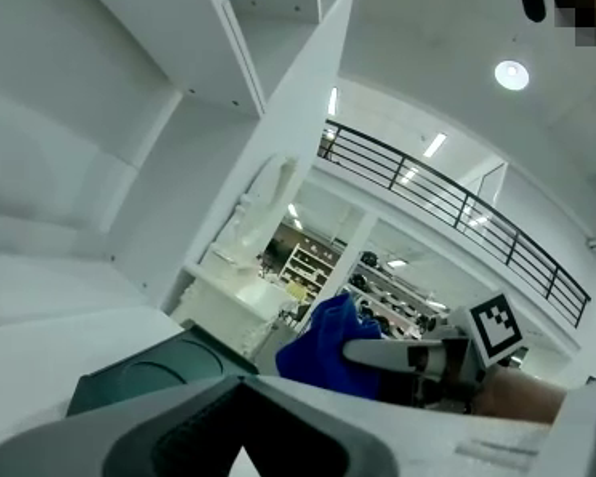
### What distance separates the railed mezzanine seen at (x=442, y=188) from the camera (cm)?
It's about 418.3 centimetres away.

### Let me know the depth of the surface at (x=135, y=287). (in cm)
About 48.3 centimetres.

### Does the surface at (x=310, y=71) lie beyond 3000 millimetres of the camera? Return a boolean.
False

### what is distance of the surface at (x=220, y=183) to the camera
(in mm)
It's about 506 millimetres away.

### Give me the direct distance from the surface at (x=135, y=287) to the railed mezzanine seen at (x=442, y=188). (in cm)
approx 485.0 centimetres

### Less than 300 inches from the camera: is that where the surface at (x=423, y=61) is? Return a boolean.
True

